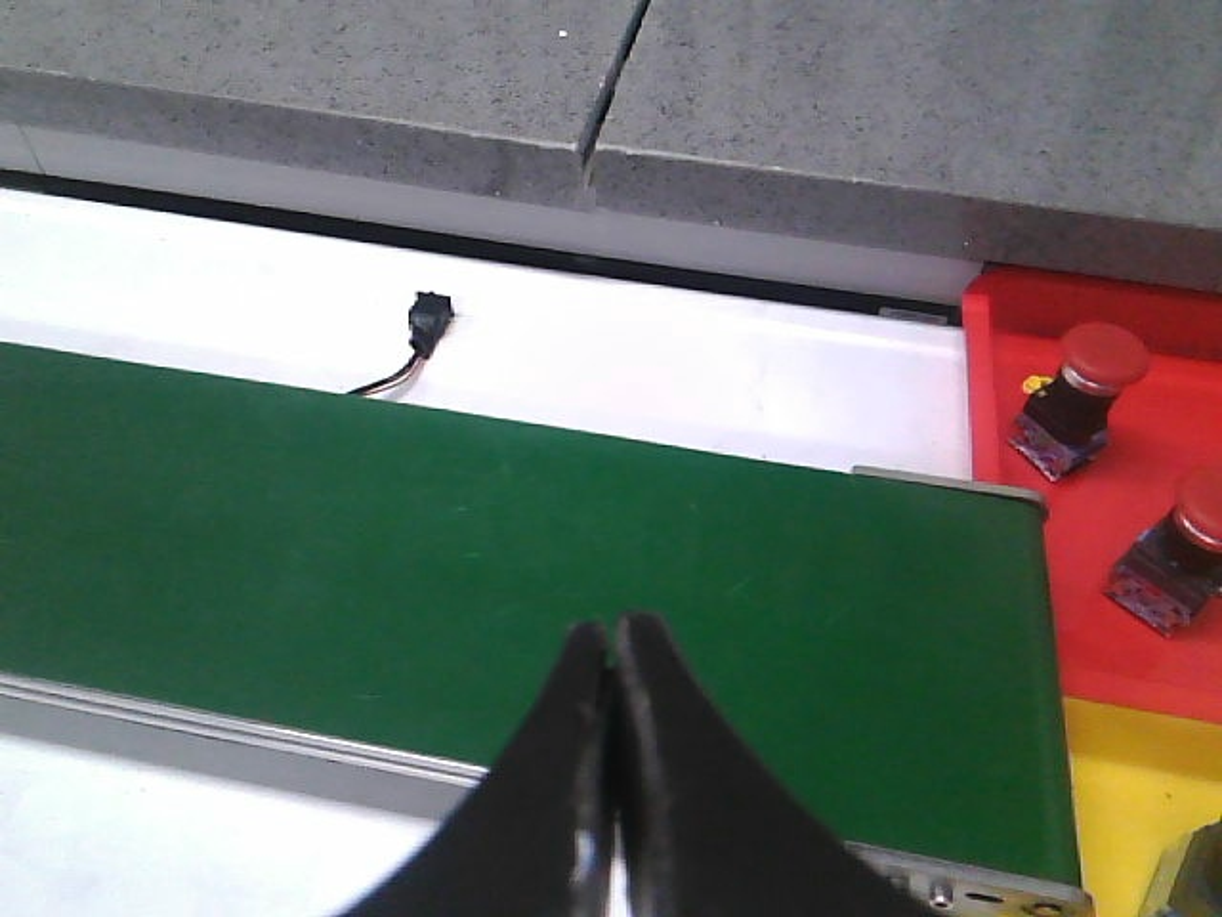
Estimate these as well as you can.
Toward the yellow tray at (x=1148, y=768), the red button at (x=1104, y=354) must move in the image in this vertical direction: down.
Looking at the image, the red tray at (x=1165, y=421) is positioned relative to the yellow tray at (x=1148, y=768) in this vertical direction: up.
Centring the yellow tray at (x=1148, y=768) horizontally in the photo means moving it to the left.
